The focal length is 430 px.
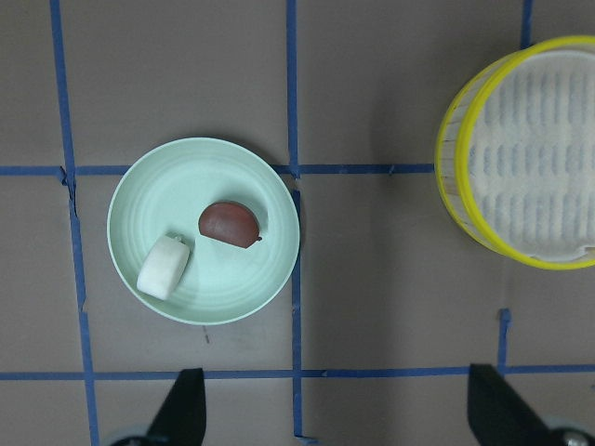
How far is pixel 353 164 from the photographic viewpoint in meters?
0.470

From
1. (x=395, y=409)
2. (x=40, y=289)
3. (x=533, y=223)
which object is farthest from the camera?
(x=395, y=409)

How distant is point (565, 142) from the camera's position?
44.1 cm

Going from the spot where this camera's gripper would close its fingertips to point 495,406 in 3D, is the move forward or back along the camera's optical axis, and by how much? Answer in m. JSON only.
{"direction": "back", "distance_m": 0.034}

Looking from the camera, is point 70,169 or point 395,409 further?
point 395,409

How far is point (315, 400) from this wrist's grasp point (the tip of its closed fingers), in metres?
0.385

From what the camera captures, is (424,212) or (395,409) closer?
(424,212)

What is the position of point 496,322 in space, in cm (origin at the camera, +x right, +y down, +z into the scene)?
(22.9, 11.4, 50.2)

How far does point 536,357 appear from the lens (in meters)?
0.510

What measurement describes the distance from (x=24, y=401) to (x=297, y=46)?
1.681 ft

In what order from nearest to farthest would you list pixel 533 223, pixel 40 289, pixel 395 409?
pixel 533 223, pixel 40 289, pixel 395 409

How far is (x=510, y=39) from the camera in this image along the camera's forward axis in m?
0.451

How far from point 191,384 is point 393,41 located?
41.9 centimetres

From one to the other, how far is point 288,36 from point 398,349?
369mm

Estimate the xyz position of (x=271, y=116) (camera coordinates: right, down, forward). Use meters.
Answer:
(-0.030, -0.115, 0.459)

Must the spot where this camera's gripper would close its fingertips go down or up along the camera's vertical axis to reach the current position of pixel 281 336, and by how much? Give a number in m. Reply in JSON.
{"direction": "down", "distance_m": 0.073}

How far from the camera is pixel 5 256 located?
47.7cm

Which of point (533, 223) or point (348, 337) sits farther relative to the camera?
point (348, 337)

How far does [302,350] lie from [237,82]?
0.309m

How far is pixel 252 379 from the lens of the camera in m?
0.508

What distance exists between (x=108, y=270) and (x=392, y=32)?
0.402 meters

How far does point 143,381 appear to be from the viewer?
0.505 metres

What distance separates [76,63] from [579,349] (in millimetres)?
649

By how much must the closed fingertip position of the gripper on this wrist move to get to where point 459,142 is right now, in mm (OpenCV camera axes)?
(138, -135, 246)

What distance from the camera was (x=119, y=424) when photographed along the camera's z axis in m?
0.514

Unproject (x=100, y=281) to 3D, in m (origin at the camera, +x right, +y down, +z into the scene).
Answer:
(-0.223, 0.063, 0.484)

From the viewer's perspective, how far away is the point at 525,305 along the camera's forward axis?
1.638 feet
